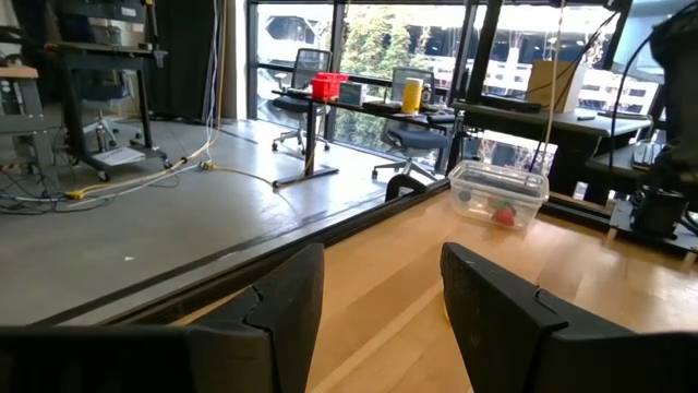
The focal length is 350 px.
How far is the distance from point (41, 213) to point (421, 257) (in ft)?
8.548

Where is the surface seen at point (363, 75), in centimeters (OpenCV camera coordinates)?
(12.2, -133.5, 378.2)

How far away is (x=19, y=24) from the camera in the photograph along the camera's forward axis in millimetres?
2730

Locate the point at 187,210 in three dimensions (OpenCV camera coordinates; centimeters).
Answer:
(-114.1, 6.7, 242.9)

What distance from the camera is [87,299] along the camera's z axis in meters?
1.508

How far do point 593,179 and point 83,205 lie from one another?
9.121ft

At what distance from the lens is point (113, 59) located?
2.681 m

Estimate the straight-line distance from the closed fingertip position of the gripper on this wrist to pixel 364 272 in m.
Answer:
0.344

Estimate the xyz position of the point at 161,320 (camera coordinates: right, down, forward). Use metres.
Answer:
(-0.173, 0.109, 0.319)

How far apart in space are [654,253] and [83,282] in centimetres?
204.6

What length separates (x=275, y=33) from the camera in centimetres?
446.3

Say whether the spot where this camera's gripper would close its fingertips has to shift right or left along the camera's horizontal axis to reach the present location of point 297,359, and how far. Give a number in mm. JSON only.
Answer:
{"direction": "left", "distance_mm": 22}

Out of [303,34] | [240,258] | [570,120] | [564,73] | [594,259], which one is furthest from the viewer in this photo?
[303,34]

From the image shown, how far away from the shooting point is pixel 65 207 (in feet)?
7.425

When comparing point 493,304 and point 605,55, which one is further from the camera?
point 605,55

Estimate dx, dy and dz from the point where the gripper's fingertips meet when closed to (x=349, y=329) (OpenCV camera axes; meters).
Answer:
(-0.013, 0.109, 0.241)

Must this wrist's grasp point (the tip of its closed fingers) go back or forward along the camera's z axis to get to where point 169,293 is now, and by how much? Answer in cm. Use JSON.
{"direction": "forward", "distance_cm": 23.1}

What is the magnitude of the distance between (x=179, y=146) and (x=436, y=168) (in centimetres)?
267.4

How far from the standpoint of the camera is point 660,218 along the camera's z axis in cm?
60.1

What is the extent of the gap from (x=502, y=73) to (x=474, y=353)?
3178 millimetres

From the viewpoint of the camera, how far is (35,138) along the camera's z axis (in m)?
2.343

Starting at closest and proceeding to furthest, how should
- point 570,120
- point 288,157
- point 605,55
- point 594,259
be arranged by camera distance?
point 594,259, point 605,55, point 570,120, point 288,157

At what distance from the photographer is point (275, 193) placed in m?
2.879

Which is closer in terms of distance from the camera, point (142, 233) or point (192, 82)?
point (142, 233)

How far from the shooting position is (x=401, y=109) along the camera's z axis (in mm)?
2324

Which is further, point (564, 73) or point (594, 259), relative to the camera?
point (564, 73)

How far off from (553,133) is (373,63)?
9.985 feet
